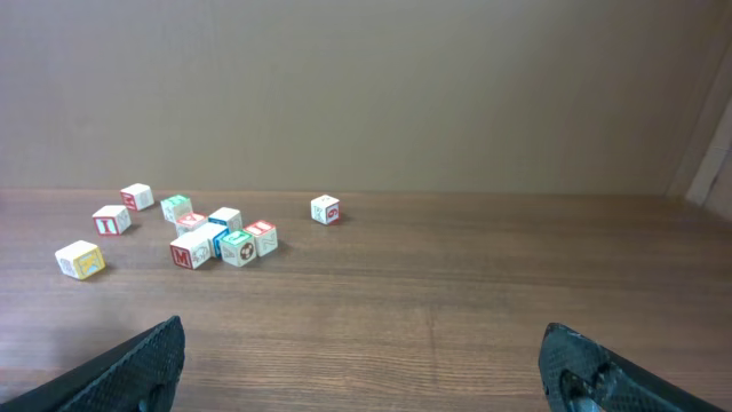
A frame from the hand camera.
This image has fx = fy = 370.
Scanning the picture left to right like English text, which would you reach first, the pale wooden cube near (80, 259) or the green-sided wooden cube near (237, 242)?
The pale wooden cube
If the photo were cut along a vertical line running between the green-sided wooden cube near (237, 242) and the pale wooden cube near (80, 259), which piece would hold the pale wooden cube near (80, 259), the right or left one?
Left
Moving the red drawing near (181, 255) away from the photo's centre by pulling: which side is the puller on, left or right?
Left
